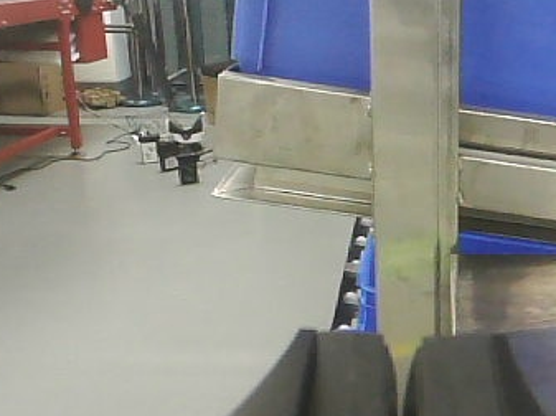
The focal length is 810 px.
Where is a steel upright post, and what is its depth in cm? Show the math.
Location: (414, 86)
Edges: (372, 113), (457, 113)
Span in the image = 457 - 372 = 85 px
Real span ≈ 6.3 cm
Distance from the camera = focal length × real span / span in the image = 810 × 6.3 / 85 = 60.0 cm
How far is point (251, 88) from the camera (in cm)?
64.5
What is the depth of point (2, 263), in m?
2.705
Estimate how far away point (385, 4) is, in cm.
57.0
